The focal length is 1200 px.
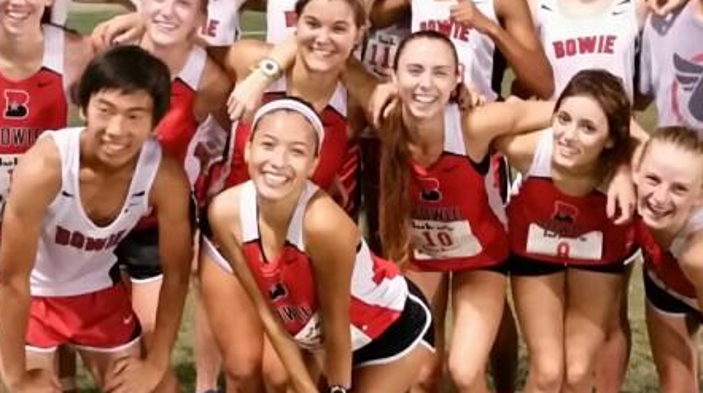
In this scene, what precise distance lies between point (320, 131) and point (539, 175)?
87cm

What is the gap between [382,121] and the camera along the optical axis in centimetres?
376

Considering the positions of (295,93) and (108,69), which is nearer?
(108,69)

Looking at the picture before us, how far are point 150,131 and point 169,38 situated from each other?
57 cm

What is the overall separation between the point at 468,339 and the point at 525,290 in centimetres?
27

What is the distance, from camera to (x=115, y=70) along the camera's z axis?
3.23m

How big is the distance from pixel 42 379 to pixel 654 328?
6.13 feet

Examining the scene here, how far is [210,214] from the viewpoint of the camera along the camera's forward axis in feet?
11.1

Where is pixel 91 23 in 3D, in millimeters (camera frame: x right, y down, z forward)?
(-4163, -2777, 19004)

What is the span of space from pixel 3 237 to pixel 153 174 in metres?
0.45

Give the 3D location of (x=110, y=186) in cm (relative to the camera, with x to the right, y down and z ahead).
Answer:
(-68, -3, 337)

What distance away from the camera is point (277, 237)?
10.8 feet

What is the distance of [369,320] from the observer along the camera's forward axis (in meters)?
3.43

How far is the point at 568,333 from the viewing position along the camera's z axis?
3.96m

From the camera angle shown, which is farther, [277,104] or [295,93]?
[295,93]

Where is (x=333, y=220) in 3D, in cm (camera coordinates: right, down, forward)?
(-5, 6, 323)

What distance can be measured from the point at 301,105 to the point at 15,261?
0.89 metres

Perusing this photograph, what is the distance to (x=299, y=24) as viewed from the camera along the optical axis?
3.73 meters

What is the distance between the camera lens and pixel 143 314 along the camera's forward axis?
375 cm

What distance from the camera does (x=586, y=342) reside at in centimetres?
393
